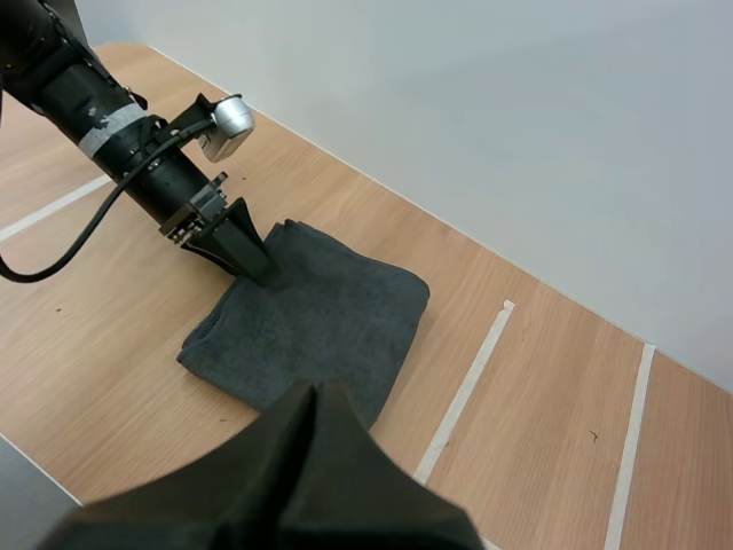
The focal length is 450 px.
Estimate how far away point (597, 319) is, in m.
0.518
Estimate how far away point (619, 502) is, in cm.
39.3
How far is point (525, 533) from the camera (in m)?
0.361
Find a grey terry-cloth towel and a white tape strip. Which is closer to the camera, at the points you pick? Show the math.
Grey terry-cloth towel: at (339, 314), depth ≈ 43.0 cm
White tape strip: at (616, 516), depth ≈ 38.5 cm
Comparison: 38.5 < 43.0
Answer: white tape strip
